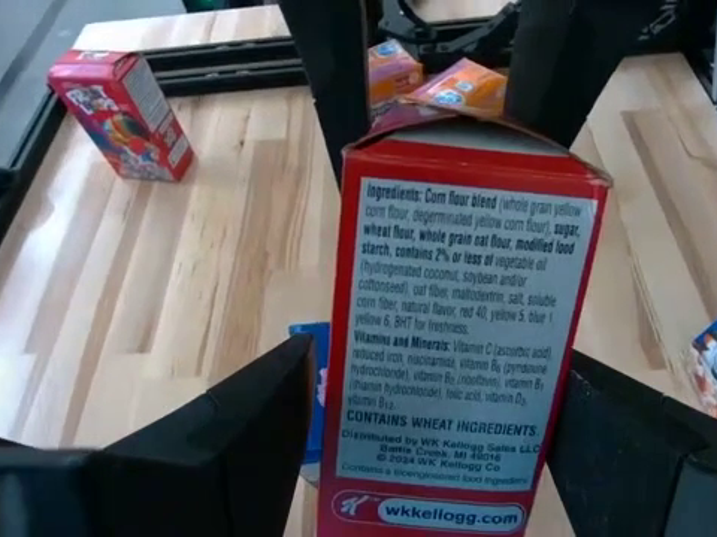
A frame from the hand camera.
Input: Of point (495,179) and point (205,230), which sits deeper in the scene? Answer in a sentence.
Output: Point (205,230) is deeper.
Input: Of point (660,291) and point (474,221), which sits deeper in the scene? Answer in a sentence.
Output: Point (660,291) is deeper.
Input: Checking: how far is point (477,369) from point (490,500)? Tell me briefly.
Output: Close to 1.1 inches.
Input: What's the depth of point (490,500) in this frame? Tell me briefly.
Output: Somewhere near 3.4 inches.
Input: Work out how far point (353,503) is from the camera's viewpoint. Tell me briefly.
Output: Maybe 3.5 inches.
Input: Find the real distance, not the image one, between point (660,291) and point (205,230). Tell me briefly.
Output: About 15.9 inches, straight-line.
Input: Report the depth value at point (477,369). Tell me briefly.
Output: 3.1 inches.
